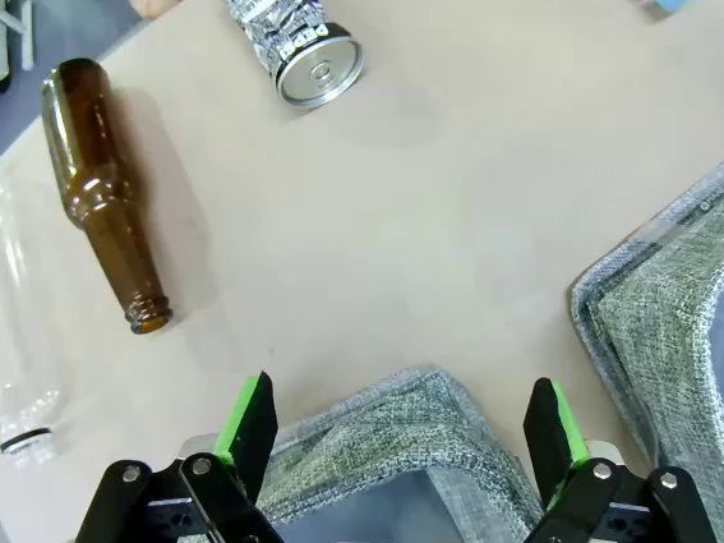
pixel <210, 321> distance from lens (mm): 256
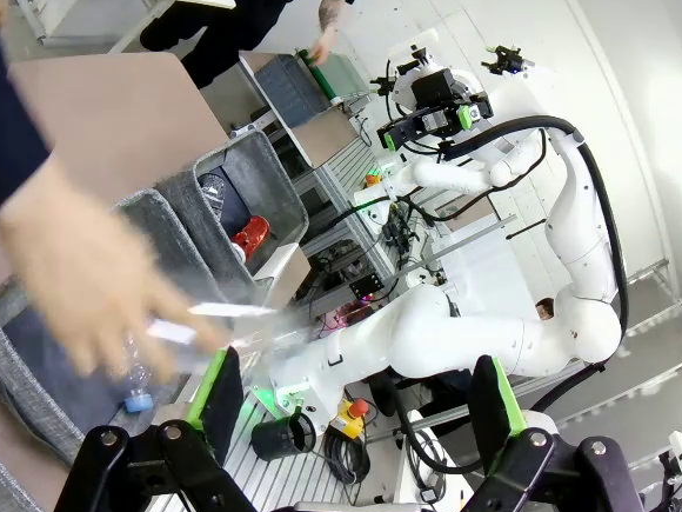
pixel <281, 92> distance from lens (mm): 1704
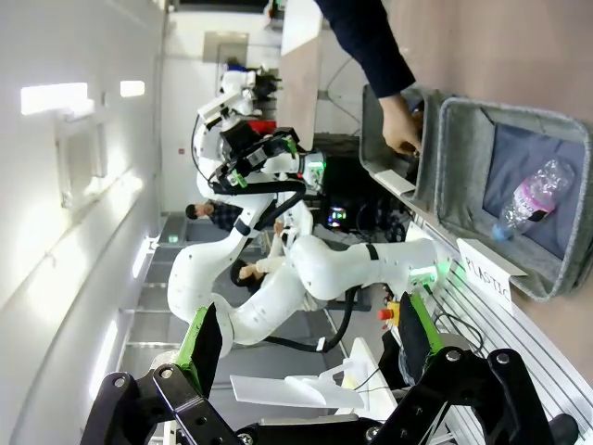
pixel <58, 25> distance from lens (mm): 1804
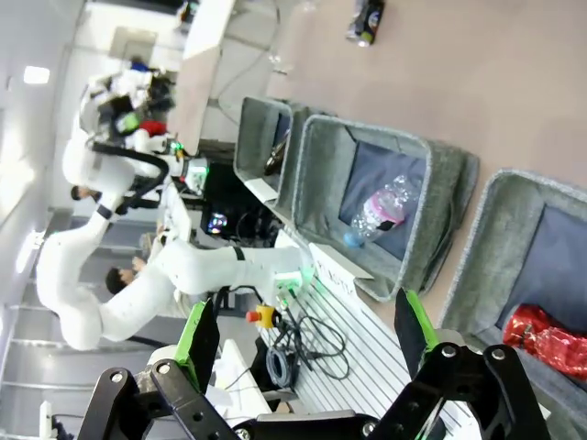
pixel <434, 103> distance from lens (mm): 468
